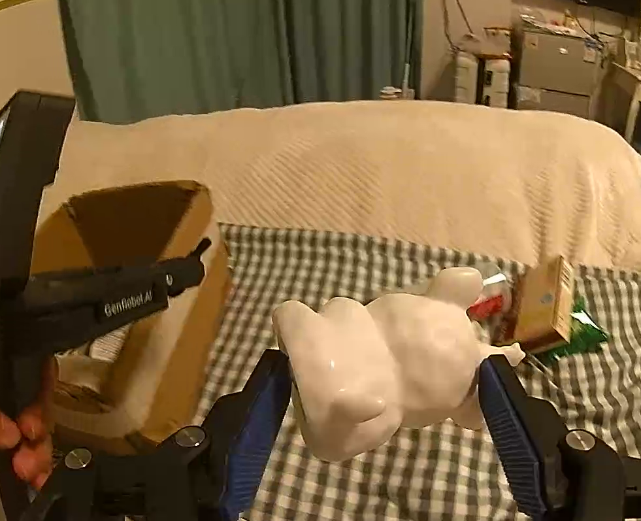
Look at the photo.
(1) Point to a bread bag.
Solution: Not found
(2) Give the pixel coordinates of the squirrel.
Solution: Squirrel not found
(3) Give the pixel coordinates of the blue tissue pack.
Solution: Not in the image
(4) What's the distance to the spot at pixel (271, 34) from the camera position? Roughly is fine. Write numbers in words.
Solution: Two thousand one hundred thirty-three millimetres
